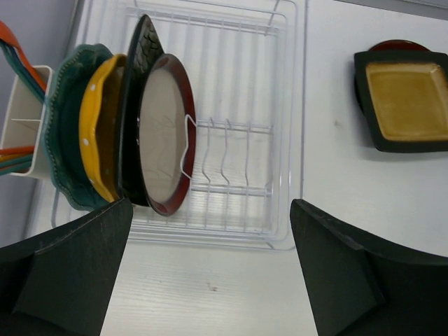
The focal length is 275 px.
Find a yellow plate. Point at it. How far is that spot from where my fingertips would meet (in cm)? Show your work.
Where the fingertips would meet: at (210, 203), depth: about 14.9 cm
Yellow plate: at (94, 133), depth: about 25.8 cm
Ahead = object depth - fingertip depth = 25.8 - 14.9 = 10.9 cm
Right of the fingertips: about -11.5 cm
Down from the fingertips: about -5.4 cm
Straight-line distance = sqrt(ahead^2 + right^2 + down^2) = sqrt(10.9^2 + (-11.5)^2 + (-5.4)^2) = 16.7 cm
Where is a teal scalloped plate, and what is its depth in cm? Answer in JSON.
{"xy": [63, 126], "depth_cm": 27.4}
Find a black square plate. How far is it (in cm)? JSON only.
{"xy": [406, 98], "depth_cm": 48.9}
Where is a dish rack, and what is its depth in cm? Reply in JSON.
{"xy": [238, 70], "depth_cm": 49.5}
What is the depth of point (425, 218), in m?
0.479
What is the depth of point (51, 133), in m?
0.255
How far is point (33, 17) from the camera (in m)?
0.411
